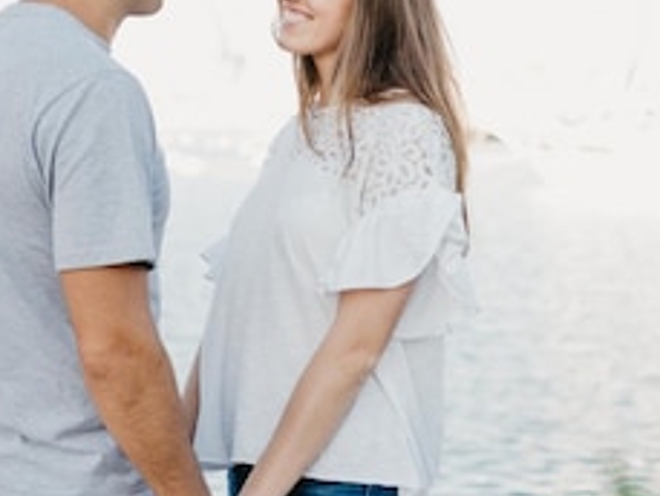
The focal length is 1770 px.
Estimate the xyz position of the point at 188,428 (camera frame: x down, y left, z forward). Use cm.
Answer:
(23, 18, 229)

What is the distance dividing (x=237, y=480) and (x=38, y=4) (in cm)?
67

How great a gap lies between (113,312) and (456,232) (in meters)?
0.45

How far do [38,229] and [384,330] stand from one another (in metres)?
0.44

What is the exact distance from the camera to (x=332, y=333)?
2167mm

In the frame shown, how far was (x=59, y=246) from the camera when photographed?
206cm

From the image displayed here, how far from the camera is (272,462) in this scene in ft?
7.11

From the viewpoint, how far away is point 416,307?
88.8 inches

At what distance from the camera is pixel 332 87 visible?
226cm

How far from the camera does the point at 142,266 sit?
2.09 meters

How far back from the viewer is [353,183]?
2.21 m

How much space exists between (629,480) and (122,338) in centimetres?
141

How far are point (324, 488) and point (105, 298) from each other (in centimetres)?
37

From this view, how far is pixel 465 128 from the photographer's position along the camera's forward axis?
2.33 meters

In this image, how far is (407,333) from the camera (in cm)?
226

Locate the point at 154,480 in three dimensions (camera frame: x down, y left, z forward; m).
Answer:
(0.28, 0.21, 2.13)

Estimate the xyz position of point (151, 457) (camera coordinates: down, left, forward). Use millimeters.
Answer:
(249, 213, 2115)
